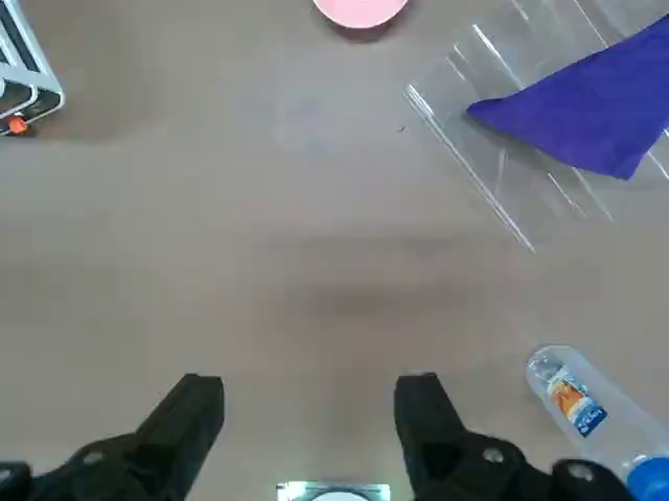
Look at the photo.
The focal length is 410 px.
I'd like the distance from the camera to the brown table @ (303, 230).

I'd estimate 60 cm.

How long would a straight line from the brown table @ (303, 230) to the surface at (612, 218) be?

Looks like 44 cm.

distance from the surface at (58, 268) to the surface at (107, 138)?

About 23 cm, straight-line.

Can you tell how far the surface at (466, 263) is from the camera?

59 cm from the camera.

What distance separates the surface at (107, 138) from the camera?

Approximately 58 cm.

